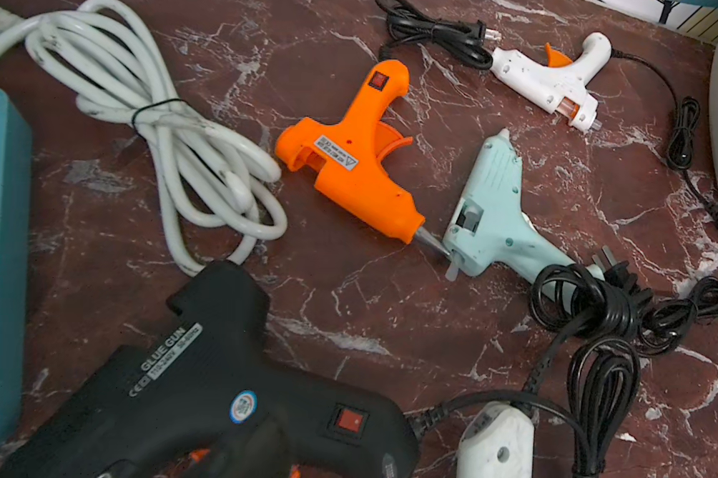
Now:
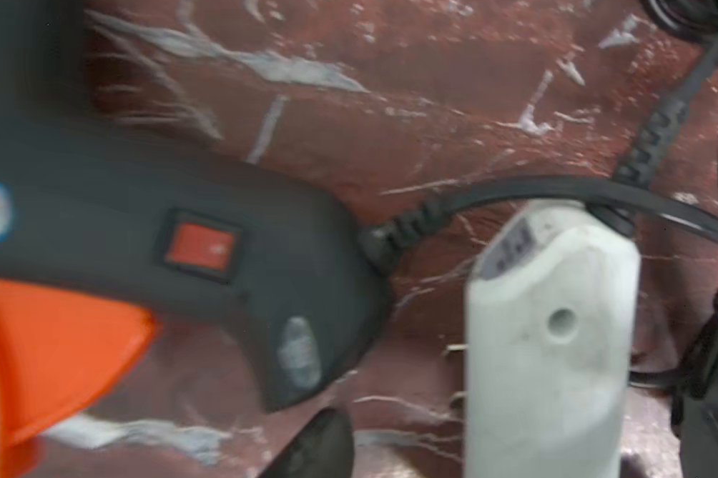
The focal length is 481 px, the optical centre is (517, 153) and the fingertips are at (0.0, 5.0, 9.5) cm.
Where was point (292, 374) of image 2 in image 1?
out of view
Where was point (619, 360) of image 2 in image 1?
out of view
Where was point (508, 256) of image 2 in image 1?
[478, 427]
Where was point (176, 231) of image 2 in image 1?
[340, 413]
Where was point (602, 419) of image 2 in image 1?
out of view
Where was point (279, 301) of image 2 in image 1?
[379, 448]
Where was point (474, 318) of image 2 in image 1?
[463, 458]
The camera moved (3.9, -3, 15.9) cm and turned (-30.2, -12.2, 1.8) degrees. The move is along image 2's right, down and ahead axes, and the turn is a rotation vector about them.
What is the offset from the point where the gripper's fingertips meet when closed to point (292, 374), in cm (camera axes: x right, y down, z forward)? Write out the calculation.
Match in image 1: out of view, so can't triangulate
Estimated depth ≈ 9.1 cm
Right of the camera ≈ -4.3 cm
Down from the camera ≈ 3.9 cm
Offset = (right, down, depth) - fingertips = (-4.3, 3.9, 9.1) - (0.0, 5.0, 9.5) = (-4.3, -1.1, -0.4) cm
Would closing now pinch that exact spot? maybe
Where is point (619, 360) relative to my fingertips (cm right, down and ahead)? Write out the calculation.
Match in image 1: out of view, so can't triangulate
Estimated depth ≈ 9.8 cm
Right of the camera ≈ 2.1 cm
Down from the camera ≈ 3.9 cm
Offset = (right, down, depth) - fingertips = (2.1, 3.9, 9.8) - (0.0, 5.0, 9.5) = (2.1, -1.1, 0.3) cm
Would closing now pinch that exact spot? maybe
